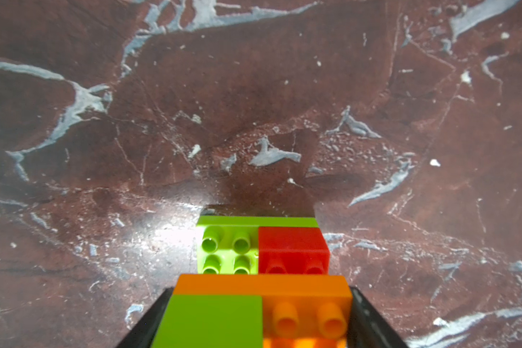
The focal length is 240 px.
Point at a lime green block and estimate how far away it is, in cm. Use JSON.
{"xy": [206, 324], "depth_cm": 7.5}
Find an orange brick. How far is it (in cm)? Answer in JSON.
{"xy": [307, 303], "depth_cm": 8.5}
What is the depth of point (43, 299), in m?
0.146
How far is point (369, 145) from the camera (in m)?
0.124
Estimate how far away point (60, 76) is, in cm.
11.4
